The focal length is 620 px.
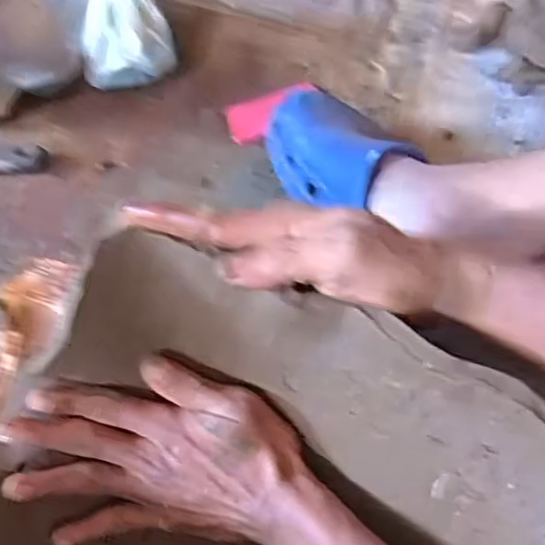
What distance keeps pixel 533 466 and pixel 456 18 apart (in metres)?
0.600

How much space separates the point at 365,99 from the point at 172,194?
0.771 ft

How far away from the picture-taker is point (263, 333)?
35.9 cm

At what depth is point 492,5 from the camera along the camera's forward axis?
780 millimetres

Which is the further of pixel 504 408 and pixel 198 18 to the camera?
pixel 198 18

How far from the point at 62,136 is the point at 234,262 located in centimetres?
39.2

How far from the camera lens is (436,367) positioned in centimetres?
31.4

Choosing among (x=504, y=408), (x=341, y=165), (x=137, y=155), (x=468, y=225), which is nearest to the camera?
(x=504, y=408)

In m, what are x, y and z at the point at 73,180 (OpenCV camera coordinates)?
(-0.197, -0.090, 0.609)

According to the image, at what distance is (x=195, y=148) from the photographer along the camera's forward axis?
64.3 centimetres

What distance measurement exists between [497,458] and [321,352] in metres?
0.103

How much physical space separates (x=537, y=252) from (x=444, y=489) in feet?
0.604

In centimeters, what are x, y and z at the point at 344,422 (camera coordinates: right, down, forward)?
(4.2, 8.8, 36.7)

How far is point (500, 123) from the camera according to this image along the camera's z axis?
673mm

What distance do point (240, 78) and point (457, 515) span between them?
1.735 feet

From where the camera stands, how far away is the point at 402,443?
35.1 cm

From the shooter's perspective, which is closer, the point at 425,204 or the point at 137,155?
the point at 425,204

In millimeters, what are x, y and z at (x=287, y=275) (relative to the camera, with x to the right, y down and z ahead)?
(7, 2, 322)

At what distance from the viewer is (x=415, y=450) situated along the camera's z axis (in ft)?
1.144

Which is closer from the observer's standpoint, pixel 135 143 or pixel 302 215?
pixel 302 215

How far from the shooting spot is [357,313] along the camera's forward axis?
33.2cm

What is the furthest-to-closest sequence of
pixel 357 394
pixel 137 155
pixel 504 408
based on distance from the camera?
pixel 137 155 → pixel 357 394 → pixel 504 408

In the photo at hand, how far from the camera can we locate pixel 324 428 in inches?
14.87
